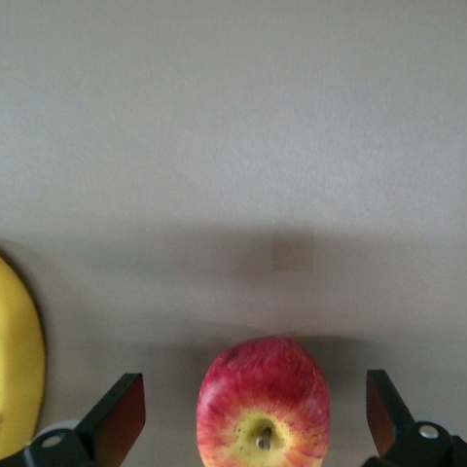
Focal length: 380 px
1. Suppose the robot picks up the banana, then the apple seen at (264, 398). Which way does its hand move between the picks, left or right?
Right
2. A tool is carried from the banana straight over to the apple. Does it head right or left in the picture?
Right
